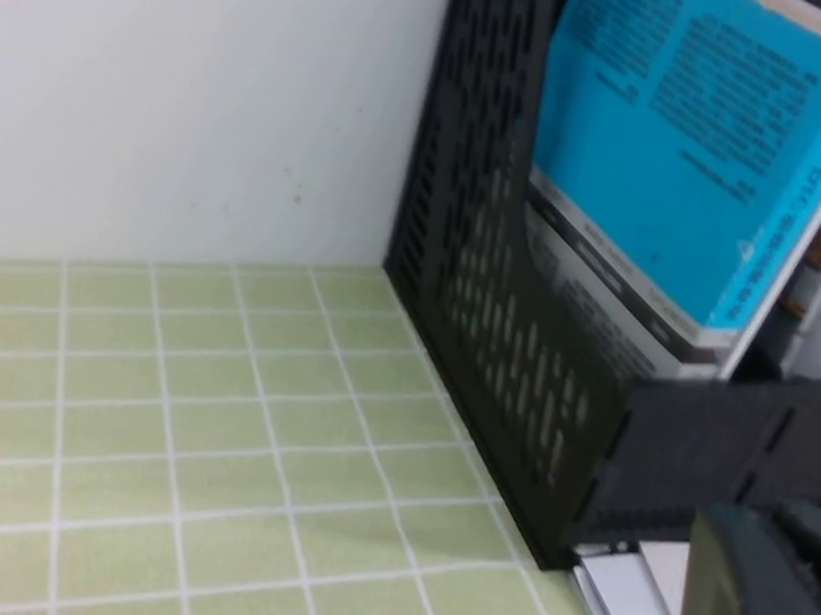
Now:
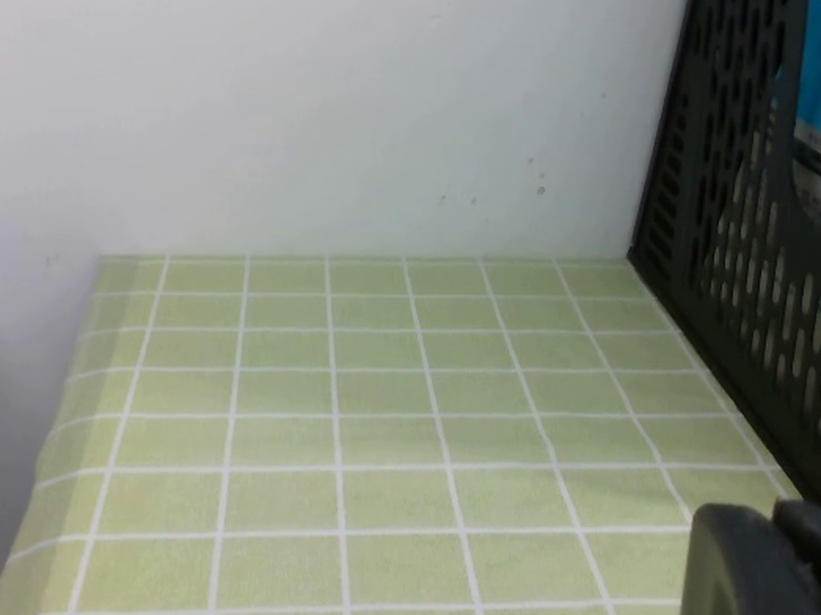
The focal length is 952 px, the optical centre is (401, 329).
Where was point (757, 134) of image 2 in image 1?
[498, 172]
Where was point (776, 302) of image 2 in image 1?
[506, 341]
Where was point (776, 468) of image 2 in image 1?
[498, 500]
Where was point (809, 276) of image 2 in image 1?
[534, 324]
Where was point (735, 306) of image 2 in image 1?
[473, 336]
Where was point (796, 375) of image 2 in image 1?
[520, 414]
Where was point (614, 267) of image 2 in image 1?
[369, 277]
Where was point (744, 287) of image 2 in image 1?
[481, 321]
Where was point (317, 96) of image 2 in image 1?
[49, 93]
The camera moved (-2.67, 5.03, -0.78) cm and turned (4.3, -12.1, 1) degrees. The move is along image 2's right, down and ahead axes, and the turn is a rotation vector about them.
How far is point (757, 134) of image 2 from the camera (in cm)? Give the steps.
Same point in image 1: (498, 172)
Lens distortion: small
With the camera's turn undone = (498, 172) rotated by (-4.3, 12.1, -1) degrees = (705, 236)
Disparity in y = 236 - 134 = 102 px
Pixels from centre = 236 - 329 = -93 px
Depth = (focal length * move down - pixels from centre * move ahead) / disparity = (952 * 5.03 - (-93) * (-0.78)) / 102 = (4788.56 - 72.54) / 102 = 4716.02 / 102 = 46.2 cm
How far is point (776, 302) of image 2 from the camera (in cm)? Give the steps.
Same point in image 1: (506, 341)
Lens distortion: small
With the camera's turn undone = (506, 341) rotated by (-4.3, 12.1, -1) degrees = (719, 411)
Disparity in y = 411 - 302 = 109 px
Pixels from centre = 411 - 329 = 82 px
Depth = (focal length * move down - pixels from centre * move ahead) / disparity = (952 * 5.03 - 82 * (-0.78)) / 109 = (4788.56 - (-63.96)) / 109 = 4852.52 / 109 = 44.5 cm
